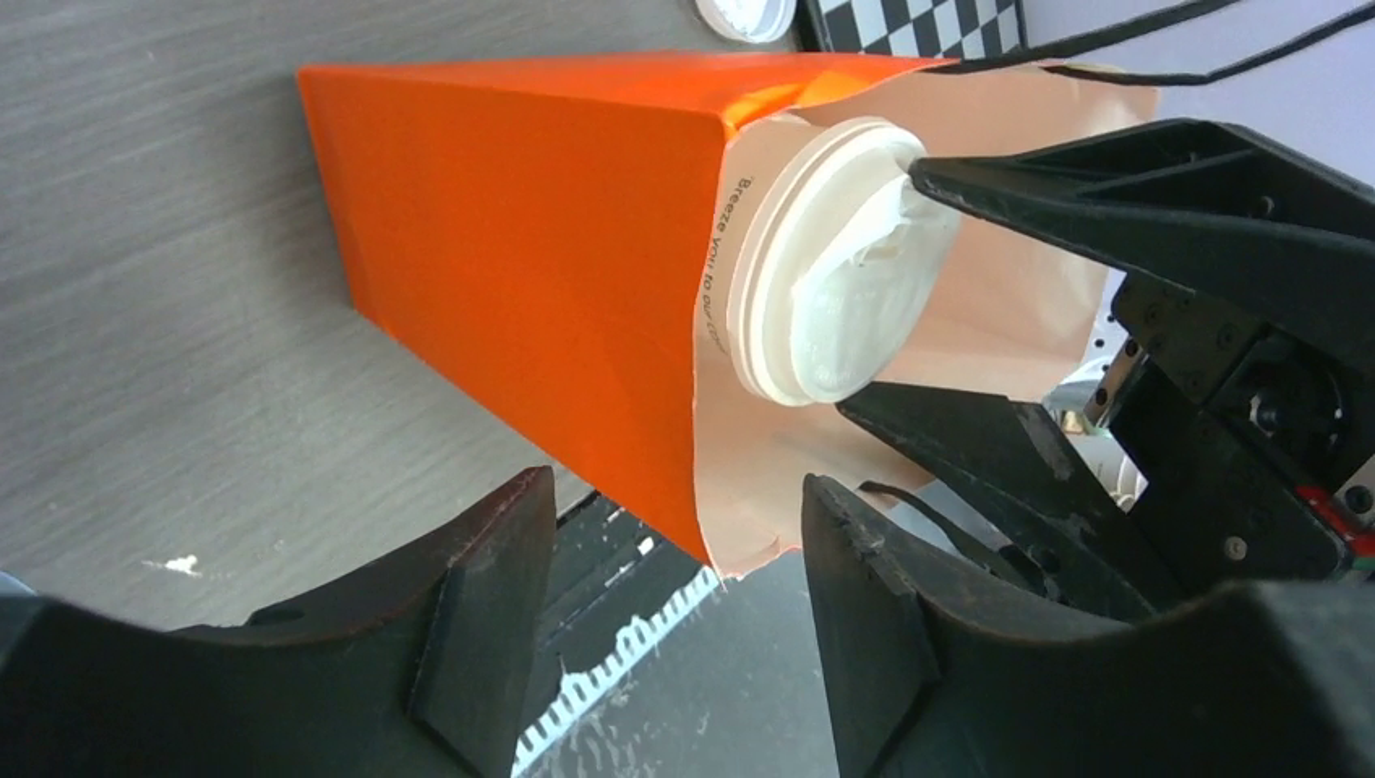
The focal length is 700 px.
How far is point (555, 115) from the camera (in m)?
0.17
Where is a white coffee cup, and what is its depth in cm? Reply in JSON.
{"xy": [832, 242], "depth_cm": 18.4}
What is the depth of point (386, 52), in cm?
34.0
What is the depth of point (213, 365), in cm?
31.2
